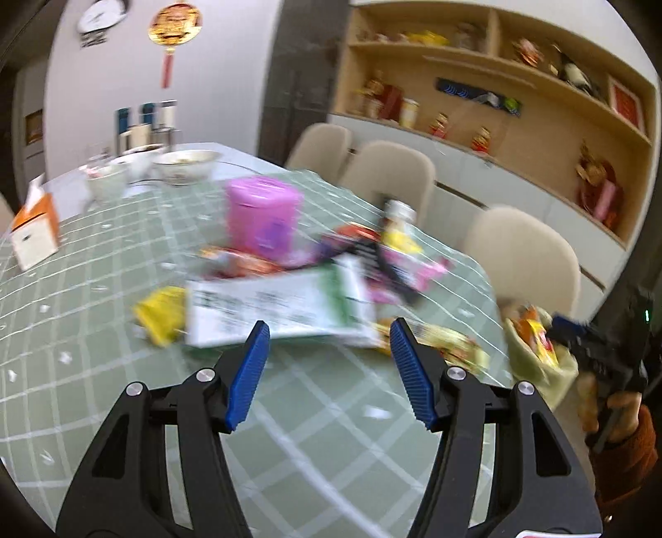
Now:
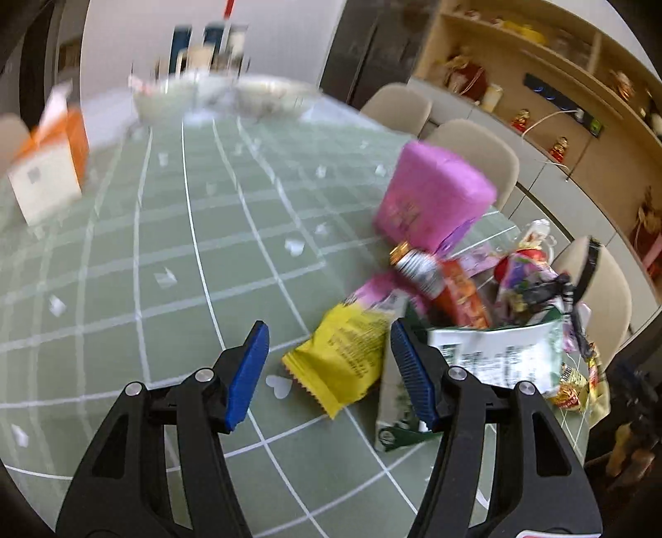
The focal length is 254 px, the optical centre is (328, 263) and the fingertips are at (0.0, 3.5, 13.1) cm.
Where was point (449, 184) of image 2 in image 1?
[243, 203]
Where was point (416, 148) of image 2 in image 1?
[234, 184]
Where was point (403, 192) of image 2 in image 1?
[231, 217]
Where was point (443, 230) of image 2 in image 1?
[253, 234]
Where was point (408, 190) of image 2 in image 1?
[232, 215]
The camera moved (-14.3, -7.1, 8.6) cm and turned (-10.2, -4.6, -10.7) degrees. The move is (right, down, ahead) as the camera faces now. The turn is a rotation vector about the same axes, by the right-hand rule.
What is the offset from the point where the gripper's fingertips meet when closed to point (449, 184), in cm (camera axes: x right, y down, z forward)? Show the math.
Same point in image 1: (243, 203)
Lens distortion: too large to triangulate
Depth by eye ≈ 16.5 cm
Right of the camera ≈ 8.9 cm
Down from the camera ≈ -5.8 cm
Offset = (right, down, depth) - fingertips = (8.9, -5.8, 16.5) - (0.0, 3.5, 13.1) = (8.9, -9.3, 3.4) cm
Between the fingers? no
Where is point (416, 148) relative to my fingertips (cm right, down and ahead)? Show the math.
Same point in image 1: (234, 184)
Lens distortion: too large to triangulate
Depth by eye ≈ 18.3 cm
Right of the camera ≈ 7.1 cm
Down from the camera ≈ -9.4 cm
Offset = (right, down, depth) - fingertips = (7.1, -9.4, 18.3) - (0.0, 3.5, 13.1) = (7.1, -12.9, 5.2) cm
Between the fingers? no
